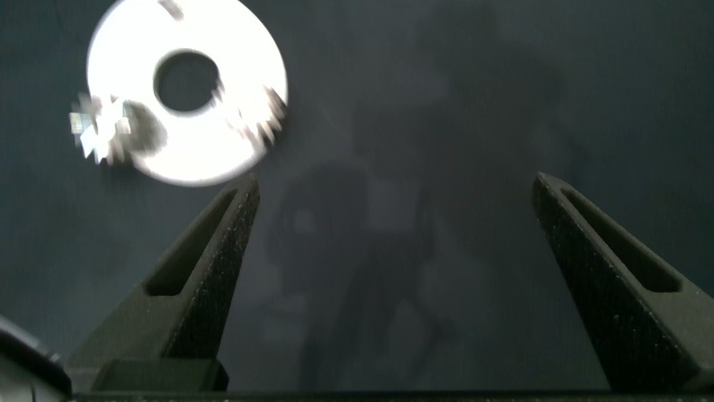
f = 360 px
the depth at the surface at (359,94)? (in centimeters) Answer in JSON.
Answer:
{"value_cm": 27.1}
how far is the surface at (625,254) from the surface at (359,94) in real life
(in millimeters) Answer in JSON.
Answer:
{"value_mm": 215}
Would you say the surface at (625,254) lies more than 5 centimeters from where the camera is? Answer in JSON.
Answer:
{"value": true}
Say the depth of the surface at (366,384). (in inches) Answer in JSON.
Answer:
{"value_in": 11.6}
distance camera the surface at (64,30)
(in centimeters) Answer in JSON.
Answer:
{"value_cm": 25.6}
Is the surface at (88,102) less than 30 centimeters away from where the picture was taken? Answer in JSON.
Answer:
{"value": true}
